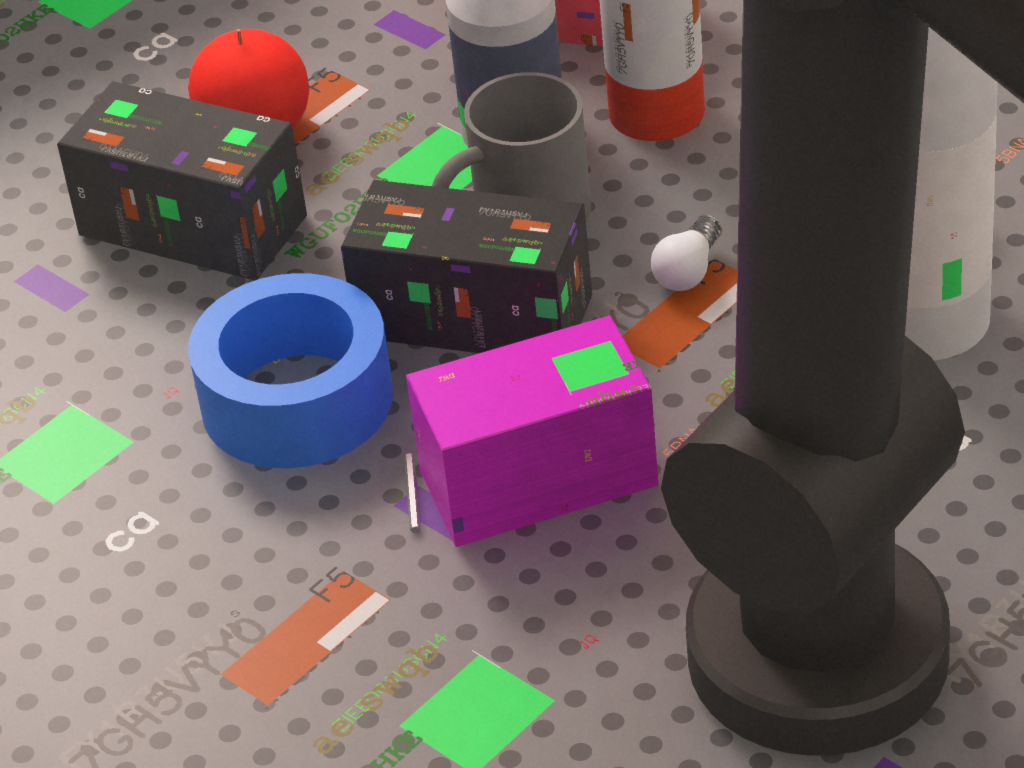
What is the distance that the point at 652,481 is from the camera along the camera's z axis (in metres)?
1.626

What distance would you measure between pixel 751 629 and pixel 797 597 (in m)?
0.081

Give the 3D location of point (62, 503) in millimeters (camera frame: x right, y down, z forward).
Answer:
(-249, 66, 1660)

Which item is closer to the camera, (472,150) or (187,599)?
(187,599)

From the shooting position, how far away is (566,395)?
1581mm

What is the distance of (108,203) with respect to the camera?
1.796m

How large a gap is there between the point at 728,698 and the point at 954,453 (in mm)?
165

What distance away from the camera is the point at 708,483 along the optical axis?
140.1 centimetres

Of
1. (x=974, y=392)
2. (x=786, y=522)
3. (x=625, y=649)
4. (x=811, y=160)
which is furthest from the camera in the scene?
(x=974, y=392)

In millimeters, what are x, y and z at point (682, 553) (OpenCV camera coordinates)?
(90, 90, 1592)

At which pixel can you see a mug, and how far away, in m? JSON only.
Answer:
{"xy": [524, 140], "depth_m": 1.816}

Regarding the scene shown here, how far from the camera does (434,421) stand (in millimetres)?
1575

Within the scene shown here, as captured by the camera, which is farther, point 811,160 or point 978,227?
point 978,227

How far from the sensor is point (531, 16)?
1.781 m

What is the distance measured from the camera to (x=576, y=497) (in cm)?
161.5

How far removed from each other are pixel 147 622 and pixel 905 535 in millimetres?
404

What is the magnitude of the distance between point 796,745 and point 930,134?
0.334 metres

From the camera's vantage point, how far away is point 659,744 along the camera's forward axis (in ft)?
4.913
